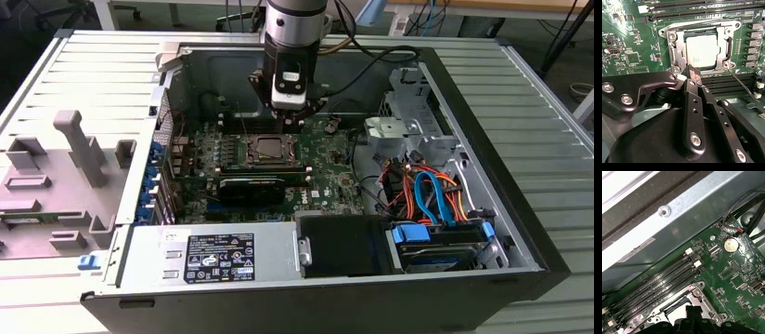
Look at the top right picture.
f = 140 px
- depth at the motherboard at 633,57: 18 centimetres
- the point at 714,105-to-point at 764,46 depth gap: 8 centimetres
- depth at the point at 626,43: 17 centimetres
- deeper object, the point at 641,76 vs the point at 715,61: the point at 715,61
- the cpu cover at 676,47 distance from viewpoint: 17 centimetres
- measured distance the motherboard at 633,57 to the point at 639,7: 7 centimetres
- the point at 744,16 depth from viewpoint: 16 centimetres
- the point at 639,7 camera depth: 14 centimetres
